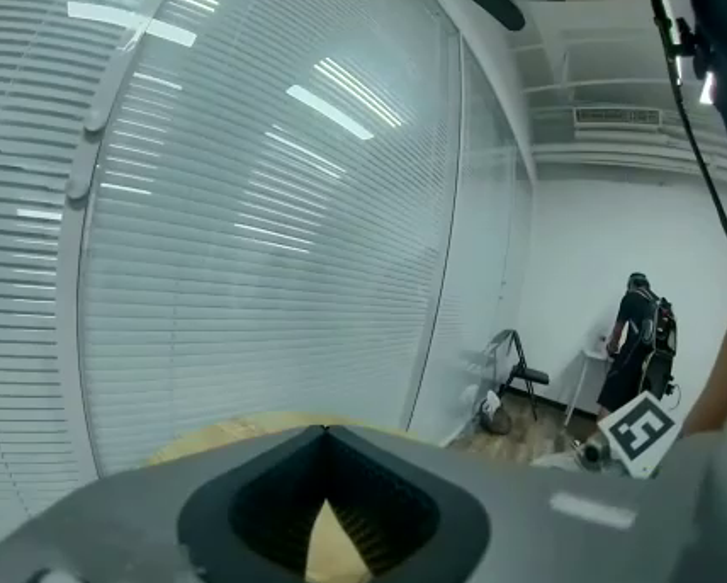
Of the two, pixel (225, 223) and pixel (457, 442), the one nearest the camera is pixel (225, 223).
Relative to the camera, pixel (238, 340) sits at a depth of 0.45 m.
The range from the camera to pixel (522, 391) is 2.60 m.
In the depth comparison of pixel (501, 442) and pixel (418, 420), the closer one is pixel (418, 420).
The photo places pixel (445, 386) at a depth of 1.30 m.
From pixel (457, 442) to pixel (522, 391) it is 1.37 m.
